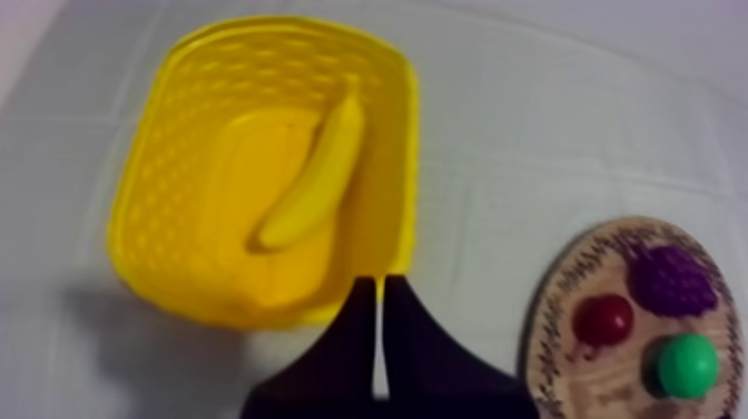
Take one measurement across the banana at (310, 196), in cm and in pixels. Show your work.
Real size ≈ 14.0 cm
Endpoints: (280, 248), (362, 111)
Size in pixels = √((362 - 280)² + (248 - 111)²) = 160 px
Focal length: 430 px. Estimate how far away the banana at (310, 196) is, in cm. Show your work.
Distance = focal length · real size / size in pixels = 430 · 14.0 / 160 = 37.6 cm
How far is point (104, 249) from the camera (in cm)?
34.0
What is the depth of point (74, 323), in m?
0.31
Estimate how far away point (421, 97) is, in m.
0.46
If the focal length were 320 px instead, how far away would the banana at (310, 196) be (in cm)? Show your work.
Distance = focal length · real size / size in pixels = 320 · 14.0 / 160 = 28.0 cm
